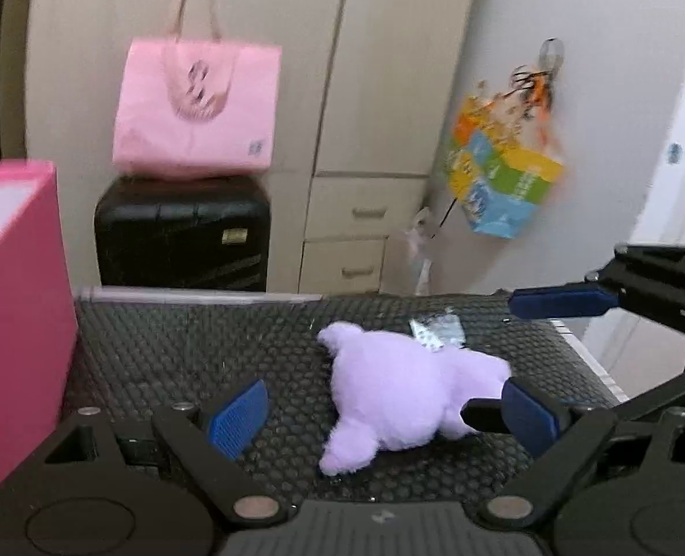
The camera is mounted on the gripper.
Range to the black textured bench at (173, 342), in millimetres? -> around 260 mm
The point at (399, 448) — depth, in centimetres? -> around 20.1 cm
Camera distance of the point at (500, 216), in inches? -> around 31.1 in
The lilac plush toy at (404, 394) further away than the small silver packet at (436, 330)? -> no
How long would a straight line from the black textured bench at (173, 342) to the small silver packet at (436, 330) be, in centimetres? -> around 18.4 cm
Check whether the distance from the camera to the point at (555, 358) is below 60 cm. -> yes
